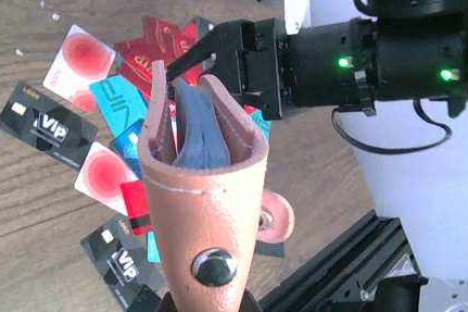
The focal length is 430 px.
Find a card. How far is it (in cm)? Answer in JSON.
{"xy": [36, 120], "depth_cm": 38.9}
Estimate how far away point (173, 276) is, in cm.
7.1
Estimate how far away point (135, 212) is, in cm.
42.9
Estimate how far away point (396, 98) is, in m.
0.27
